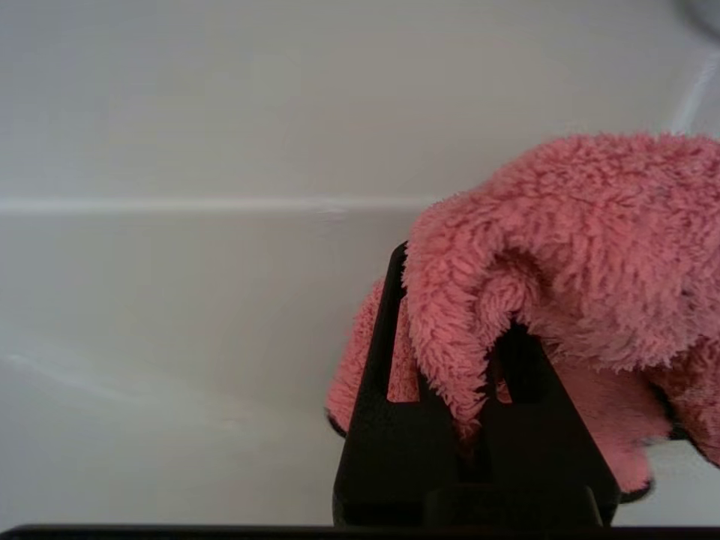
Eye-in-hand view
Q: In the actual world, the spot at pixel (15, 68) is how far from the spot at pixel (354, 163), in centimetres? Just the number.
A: 17.7
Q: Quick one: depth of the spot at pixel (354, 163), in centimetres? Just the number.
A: 18.0
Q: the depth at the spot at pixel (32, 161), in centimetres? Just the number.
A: 20.8
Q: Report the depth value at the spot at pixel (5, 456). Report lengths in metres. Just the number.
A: 0.195
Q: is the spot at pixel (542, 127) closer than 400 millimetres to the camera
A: Yes.
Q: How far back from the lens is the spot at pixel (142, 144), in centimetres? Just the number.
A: 20.0
